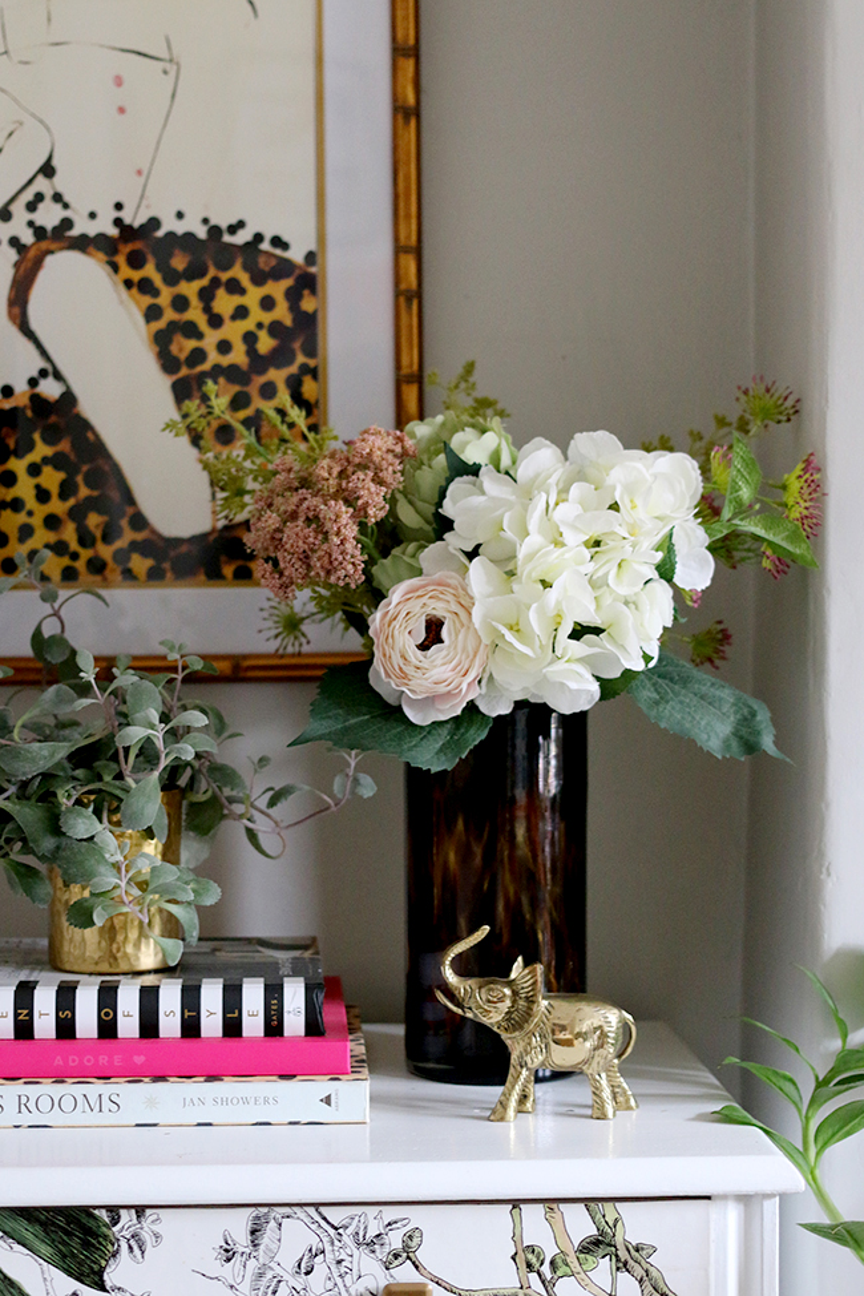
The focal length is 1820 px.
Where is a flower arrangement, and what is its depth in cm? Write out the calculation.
Position in the image: (507, 566)
Endpoints: (251, 545), (815, 561)
Span in the image = √((815 − 251)² + (561 − 545)²) = 564 px
Actual span ≈ 33.6 cm
Distance = focal length × actual span ÷ span in the image = 1820 × 33.6 ÷ 564 = 108.4 cm
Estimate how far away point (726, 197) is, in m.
1.35
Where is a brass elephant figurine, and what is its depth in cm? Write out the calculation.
Position in the image: (544, 1033)
Endpoints: (443, 964), (634, 1099)
Span in the image = √((634 − 443)² + (1099 − 964)²) = 234 px
Actual span ≈ 13.9 cm
Distance = focal length × actual span ÷ span in the image = 1820 × 13.9 ÷ 234 = 108.1 cm
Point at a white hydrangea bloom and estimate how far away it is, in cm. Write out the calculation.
Position in the image: (573, 565)
Endpoints: (491, 714), (640, 451)
Span in the image = √((640 − 491)² + (714 − 451)²) = 302 px
Actual span ≈ 17.6 cm
Distance = focal length × actual span ÷ span in the image = 1820 × 17.6 ÷ 302 = 106.1 cm
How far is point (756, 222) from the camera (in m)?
1.33
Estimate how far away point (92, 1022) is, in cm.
107.8
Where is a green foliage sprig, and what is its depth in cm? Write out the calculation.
Position in the image: (747, 491)
Endpoints: (739, 387), (775, 574)
Span in the image = √((775 − 739)² + (574 − 387)²) = 190 px
Actual span ≈ 12.1 cm
Distance = focal length × actual span ÷ span in the image = 1820 × 12.1 ÷ 190 = 115.9 cm
